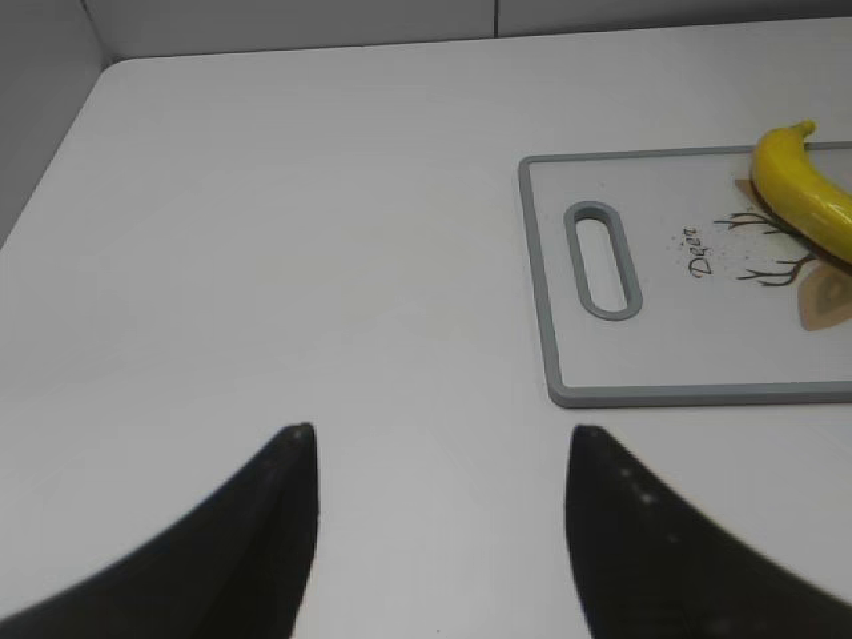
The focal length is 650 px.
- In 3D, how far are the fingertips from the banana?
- 41.1 centimetres
